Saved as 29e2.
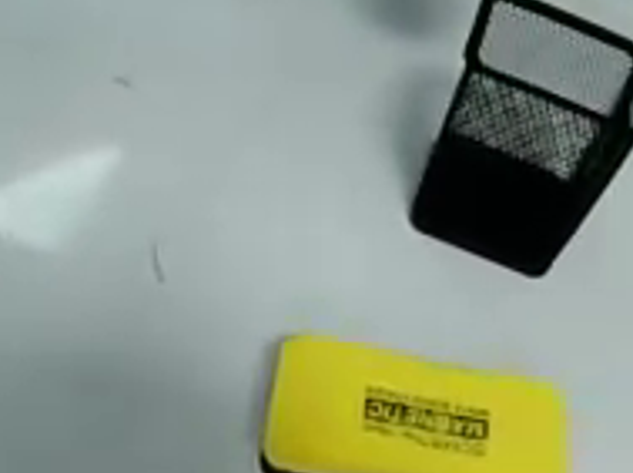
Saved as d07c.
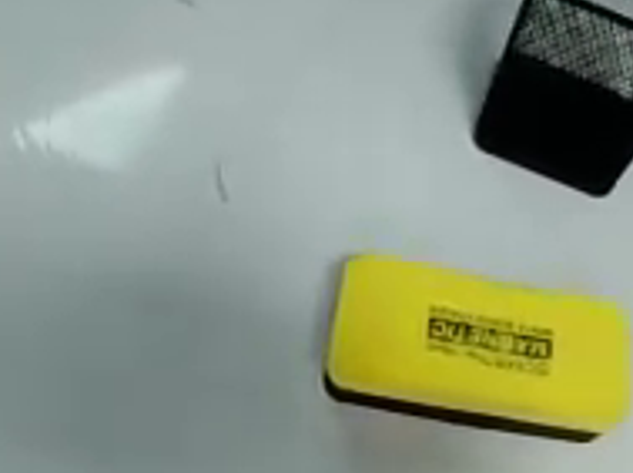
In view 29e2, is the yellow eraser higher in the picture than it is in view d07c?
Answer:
No
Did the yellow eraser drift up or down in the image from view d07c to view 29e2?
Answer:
Down
